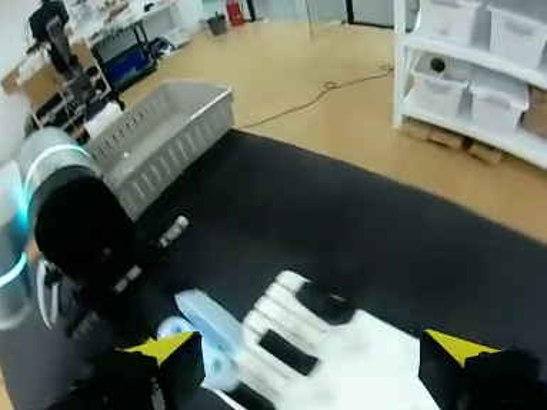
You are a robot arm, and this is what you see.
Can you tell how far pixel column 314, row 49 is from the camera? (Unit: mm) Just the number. 2622
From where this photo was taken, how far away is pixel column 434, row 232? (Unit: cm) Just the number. 32.4
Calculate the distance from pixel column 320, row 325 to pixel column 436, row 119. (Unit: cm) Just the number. 147.4
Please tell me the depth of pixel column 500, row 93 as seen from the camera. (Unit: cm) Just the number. 104.6
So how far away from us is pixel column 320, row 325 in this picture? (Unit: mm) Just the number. 284
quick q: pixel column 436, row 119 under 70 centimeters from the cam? no
